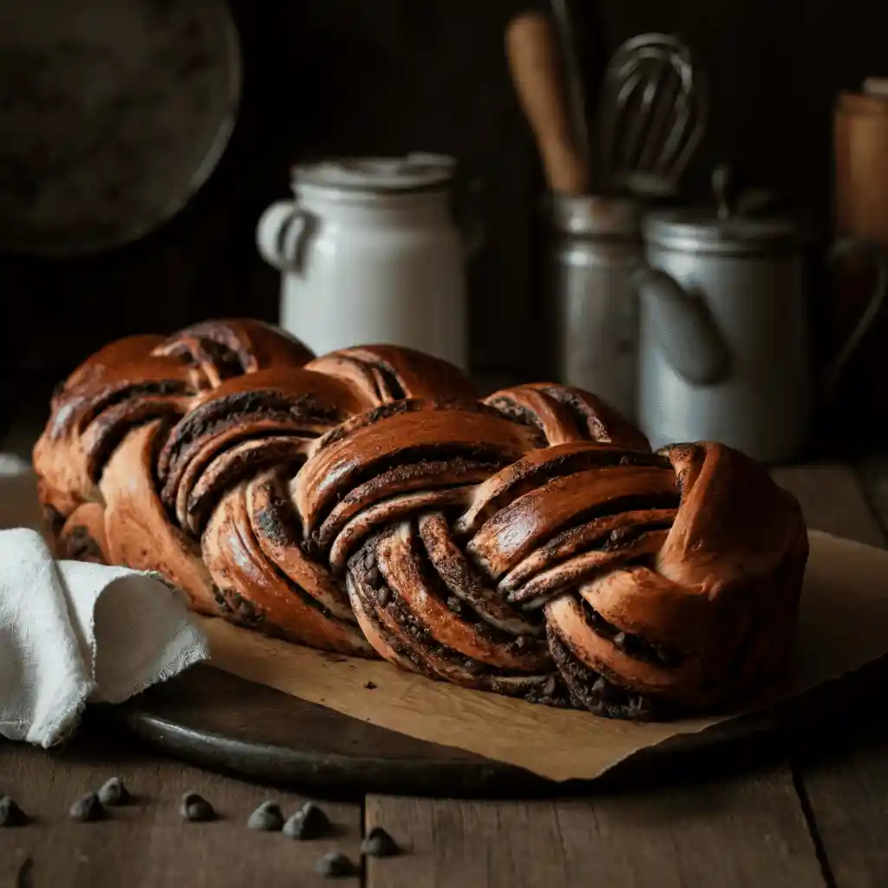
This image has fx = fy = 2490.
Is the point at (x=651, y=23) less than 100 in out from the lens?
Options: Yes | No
Yes
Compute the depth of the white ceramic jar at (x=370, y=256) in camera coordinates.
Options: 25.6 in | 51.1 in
51.1 in
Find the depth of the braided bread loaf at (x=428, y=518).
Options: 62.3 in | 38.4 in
38.4 in
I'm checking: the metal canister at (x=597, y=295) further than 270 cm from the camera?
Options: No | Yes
No
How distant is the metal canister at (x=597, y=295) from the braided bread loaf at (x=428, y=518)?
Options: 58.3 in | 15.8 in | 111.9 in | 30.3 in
15.8 in
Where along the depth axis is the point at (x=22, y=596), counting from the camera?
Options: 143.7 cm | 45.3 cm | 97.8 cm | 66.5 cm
97.8 cm
